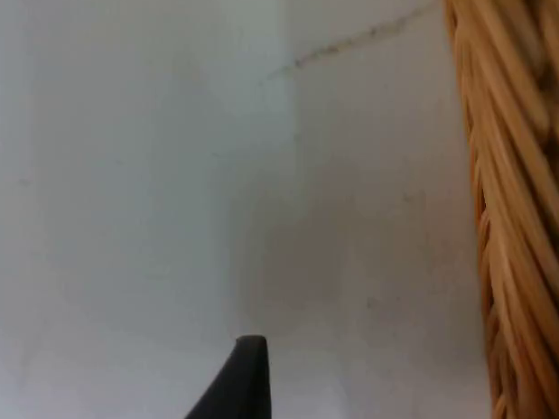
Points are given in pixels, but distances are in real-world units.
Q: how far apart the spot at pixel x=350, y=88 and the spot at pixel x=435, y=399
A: 4 in
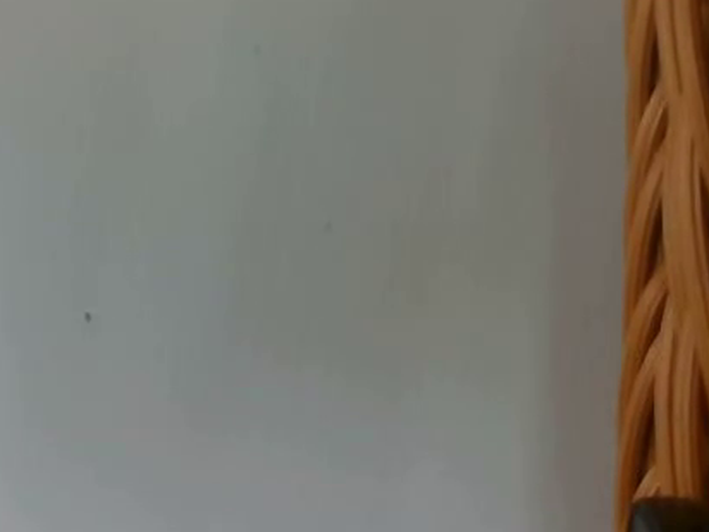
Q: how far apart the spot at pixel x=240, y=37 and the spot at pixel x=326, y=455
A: 4 in
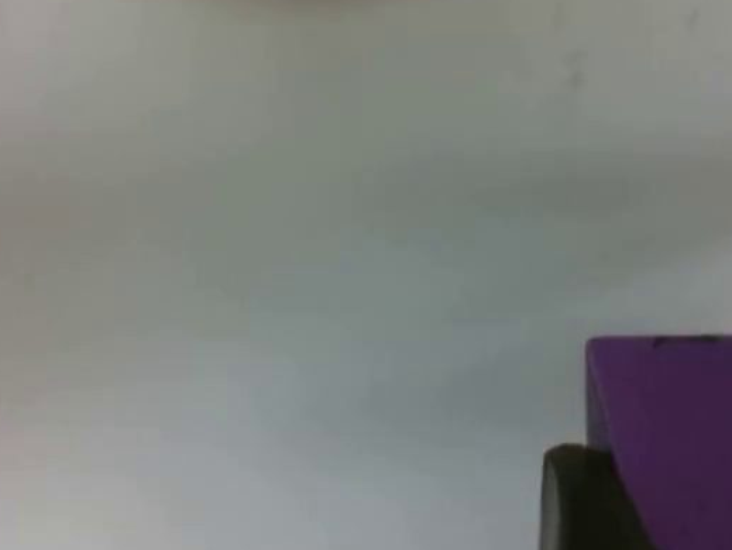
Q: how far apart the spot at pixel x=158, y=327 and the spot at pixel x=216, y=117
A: 3 in
